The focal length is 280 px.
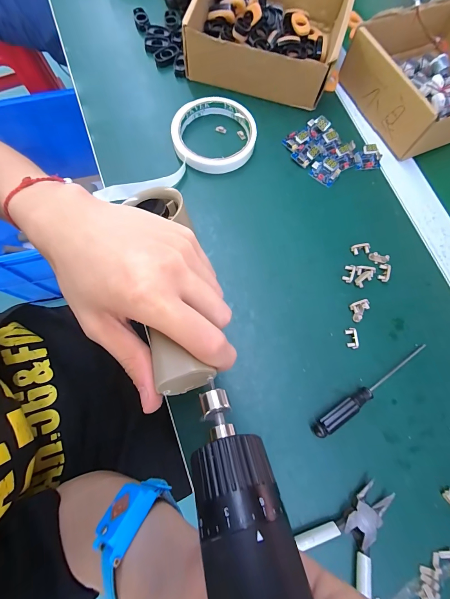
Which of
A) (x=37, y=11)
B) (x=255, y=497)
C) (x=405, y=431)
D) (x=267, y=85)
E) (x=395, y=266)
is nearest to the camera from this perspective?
(x=255, y=497)

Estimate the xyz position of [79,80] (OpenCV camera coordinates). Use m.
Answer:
(-0.175, -0.263, 0.338)

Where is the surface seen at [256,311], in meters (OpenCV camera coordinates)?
(0.031, 0.011, 0.277)

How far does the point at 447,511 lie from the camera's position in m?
0.231

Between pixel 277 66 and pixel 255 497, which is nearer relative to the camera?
pixel 255 497

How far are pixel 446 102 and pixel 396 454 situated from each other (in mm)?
386

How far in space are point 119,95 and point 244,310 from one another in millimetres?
305

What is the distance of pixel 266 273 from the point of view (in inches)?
11.26

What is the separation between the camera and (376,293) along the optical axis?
0.281m

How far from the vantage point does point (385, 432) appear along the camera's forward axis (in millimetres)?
247

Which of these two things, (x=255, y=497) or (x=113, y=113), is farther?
(x=113, y=113)

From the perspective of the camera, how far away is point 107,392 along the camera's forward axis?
0.383 metres

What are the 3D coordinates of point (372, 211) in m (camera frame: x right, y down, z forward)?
(0.158, -0.094, 0.302)

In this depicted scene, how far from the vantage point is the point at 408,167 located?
32.4cm

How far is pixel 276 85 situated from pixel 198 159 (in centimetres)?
13.0

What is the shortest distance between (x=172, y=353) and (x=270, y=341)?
0.138 meters

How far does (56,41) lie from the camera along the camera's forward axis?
0.701m

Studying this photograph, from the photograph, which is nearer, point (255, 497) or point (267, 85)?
point (255, 497)

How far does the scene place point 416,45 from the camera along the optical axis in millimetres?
357

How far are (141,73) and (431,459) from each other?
515 millimetres

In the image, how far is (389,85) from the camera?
0.295 meters

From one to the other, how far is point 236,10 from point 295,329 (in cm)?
37.8

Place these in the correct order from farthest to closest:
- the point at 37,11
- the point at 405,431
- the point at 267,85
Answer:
the point at 37,11 > the point at 267,85 > the point at 405,431
